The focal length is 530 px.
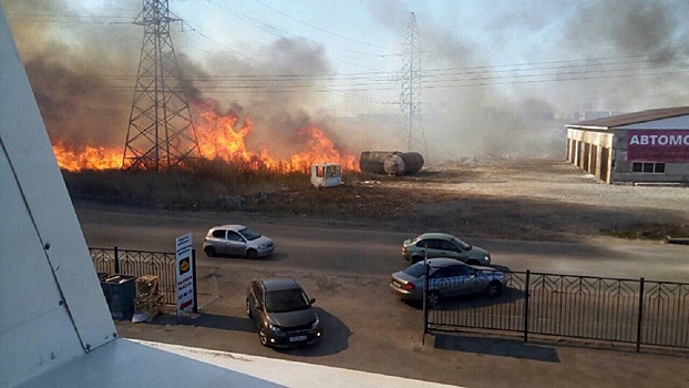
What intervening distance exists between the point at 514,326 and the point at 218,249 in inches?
417

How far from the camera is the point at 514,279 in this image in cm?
1584

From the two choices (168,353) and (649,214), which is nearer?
(168,353)

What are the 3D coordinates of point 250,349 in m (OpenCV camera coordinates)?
(-1.95, 3.24, 11.02)

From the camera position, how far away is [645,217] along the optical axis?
25594mm

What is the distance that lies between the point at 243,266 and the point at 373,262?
437 centimetres

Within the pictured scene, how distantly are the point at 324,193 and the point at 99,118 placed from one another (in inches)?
1027

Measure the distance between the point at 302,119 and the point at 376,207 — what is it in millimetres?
34249

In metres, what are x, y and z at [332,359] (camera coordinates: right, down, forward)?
(-0.23, 3.30, 10.57)

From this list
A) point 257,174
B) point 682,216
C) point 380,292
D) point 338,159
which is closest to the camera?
point 380,292

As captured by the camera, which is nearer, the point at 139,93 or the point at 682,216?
the point at 682,216

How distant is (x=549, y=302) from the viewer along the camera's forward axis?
13.8 m

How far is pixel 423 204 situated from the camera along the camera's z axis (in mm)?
29297

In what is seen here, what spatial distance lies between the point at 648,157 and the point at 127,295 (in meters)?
37.2

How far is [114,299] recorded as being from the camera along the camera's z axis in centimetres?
1274

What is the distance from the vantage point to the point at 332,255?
61.7 feet

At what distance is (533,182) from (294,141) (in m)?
26.3

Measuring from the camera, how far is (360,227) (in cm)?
2383

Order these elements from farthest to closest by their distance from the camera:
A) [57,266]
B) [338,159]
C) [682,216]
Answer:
[338,159] > [682,216] > [57,266]

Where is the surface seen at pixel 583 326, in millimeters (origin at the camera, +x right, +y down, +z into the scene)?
(5478, 3038, 12164)

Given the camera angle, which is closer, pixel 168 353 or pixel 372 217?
pixel 168 353

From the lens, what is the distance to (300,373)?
220 centimetres

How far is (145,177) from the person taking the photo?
37.1 metres
